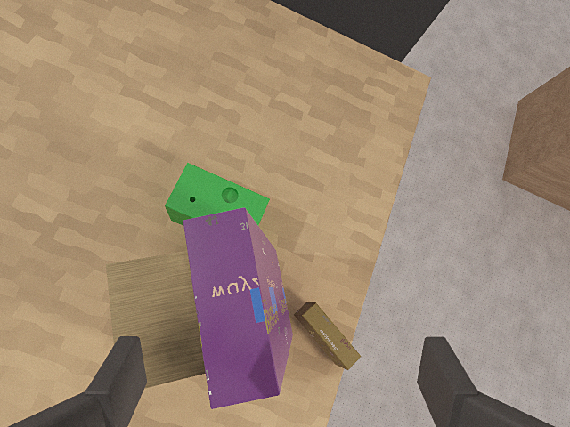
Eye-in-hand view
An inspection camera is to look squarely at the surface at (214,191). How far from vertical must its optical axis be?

0°.

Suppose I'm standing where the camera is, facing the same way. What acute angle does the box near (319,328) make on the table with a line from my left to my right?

49°.

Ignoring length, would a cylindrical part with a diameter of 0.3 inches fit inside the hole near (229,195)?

Yes.

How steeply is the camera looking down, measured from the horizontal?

72°.

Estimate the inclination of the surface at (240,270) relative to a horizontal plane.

14°.

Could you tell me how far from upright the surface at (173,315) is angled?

90°.

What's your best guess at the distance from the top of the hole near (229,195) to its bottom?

0.3 inches.

